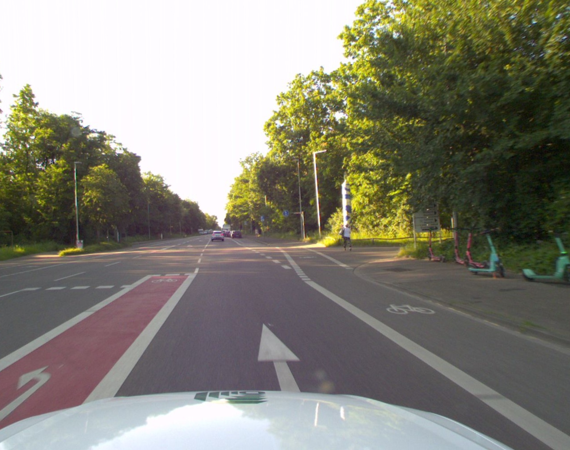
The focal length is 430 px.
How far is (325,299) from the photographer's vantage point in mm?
9341

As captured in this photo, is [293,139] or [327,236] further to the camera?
[293,139]

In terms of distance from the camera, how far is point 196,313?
7.73m

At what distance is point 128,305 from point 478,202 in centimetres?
999

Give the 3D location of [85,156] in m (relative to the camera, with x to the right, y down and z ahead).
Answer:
(-28.50, -9.61, 58.20)

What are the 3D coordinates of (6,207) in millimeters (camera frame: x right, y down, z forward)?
(-39080, -2482, 55851)

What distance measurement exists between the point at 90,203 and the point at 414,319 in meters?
40.7

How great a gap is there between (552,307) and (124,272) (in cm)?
1300

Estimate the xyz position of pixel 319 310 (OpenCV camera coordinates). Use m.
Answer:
(0.57, 1.53, 8.05)

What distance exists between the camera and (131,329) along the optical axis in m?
6.43

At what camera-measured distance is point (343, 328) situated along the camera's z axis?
6.68 metres

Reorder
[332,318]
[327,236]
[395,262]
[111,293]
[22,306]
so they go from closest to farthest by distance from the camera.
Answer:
[332,318]
[22,306]
[111,293]
[395,262]
[327,236]

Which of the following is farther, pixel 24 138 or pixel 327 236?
pixel 24 138

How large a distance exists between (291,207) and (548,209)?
37.9 m

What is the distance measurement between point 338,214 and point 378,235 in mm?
6049

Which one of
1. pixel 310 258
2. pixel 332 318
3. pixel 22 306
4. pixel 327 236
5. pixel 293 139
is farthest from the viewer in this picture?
pixel 293 139

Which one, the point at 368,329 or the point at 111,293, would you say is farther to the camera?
the point at 111,293

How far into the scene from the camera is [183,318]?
7.18 m

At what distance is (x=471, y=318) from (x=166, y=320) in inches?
197

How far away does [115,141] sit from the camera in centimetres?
7571

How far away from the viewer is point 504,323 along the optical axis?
715 cm

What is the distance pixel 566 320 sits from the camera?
6.90m

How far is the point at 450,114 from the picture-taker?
13272 mm
